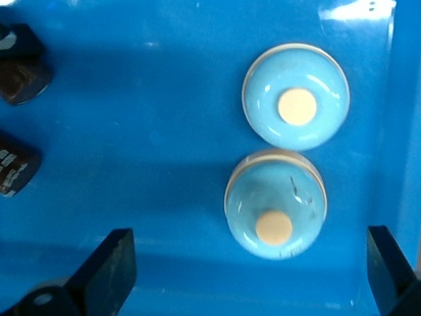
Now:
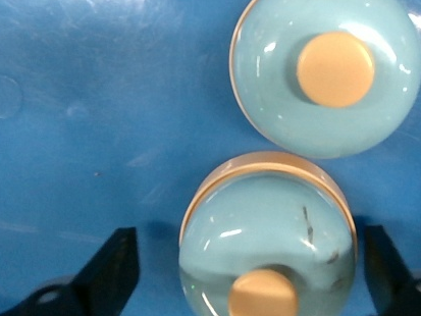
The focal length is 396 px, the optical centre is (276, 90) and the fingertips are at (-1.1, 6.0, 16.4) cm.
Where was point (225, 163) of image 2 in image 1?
[245, 158]
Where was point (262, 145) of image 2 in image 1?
[265, 145]
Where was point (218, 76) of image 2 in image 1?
[236, 108]
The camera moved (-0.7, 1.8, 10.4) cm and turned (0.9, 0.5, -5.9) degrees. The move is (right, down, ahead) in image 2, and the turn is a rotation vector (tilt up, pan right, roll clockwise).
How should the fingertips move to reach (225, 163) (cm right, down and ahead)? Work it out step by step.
Match in image 1: (245, 158)
Lens distortion: small
With the camera's turn undone = (245, 158) rotated by (-0.9, -0.5, 5.9) degrees = (234, 161)
Parallax in x = 234 - 225 = 9 px, too small to triangulate
Depth by eye ≈ 15.0 cm
Right of the camera = (x - centre x) · depth / focal length = (225 - 276) · 15.0 / 396 = -1.9 cm
Down from the camera = (y - centre y) · depth / focal length = (163 - 90) · 15.0 / 396 = 2.8 cm
Offset = (right, down, depth) - fingertips = (-1.9, 2.8, 15.0) - (-1.1, 6.0, 16.4) = (-0.8, -3.2, -1.4) cm
Would the fingertips close on that exact spot? no
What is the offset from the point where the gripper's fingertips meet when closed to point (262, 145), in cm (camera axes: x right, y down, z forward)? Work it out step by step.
Match in image 1: (265, 145)
Lens distortion: small
With the camera's turn undone = (265, 145) rotated by (-0.9, -0.5, 5.9) degrees = (256, 150)
Parallax in x = 256 - 262 = -6 px, too small to triangulate
Depth by eye ≈ 15.0 cm
Right of the camera = (x - centre x) · depth / focal length = (262 - 276) · 15.0 / 396 = -0.5 cm
Down from the camera = (y - centre y) · depth / focal length = (145 - 90) · 15.0 / 396 = 2.1 cm
Offset = (right, down, depth) - fingertips = (-0.5, 2.1, 15.0) - (-1.1, 6.0, 16.4) = (0.6, -3.9, -1.4) cm
Would the fingertips close on that exact spot? no
